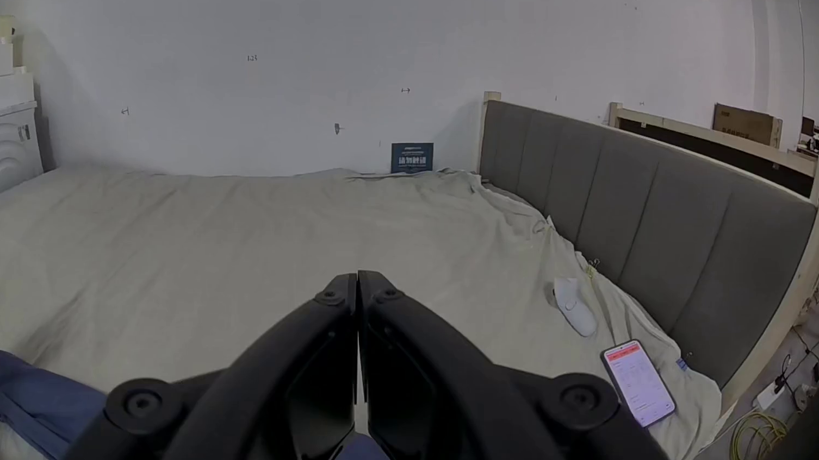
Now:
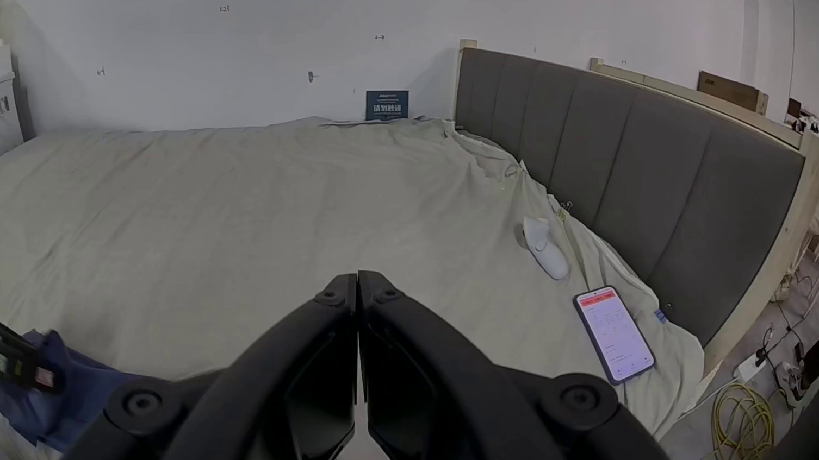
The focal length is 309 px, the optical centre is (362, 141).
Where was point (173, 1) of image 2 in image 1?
[200, 47]
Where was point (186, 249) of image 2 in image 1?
[219, 307]
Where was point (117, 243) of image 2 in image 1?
[146, 296]
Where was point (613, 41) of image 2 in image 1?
[631, 84]
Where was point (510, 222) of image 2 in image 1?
[540, 282]
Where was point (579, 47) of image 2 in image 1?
[598, 93]
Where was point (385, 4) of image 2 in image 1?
[410, 57]
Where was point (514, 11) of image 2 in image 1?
[536, 60]
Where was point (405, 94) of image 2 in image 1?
[430, 146]
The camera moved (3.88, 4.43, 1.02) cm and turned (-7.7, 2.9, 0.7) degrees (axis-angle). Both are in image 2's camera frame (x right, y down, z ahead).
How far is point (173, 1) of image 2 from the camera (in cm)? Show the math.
Match in image 1: (200, 47)
Lens distortion: too large to triangulate
Estimated depth ~ 101.1 cm
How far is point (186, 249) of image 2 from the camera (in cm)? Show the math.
Match in image 1: (219, 307)
Lens distortion: too large to triangulate
Estimated depth ~ 47.3 cm
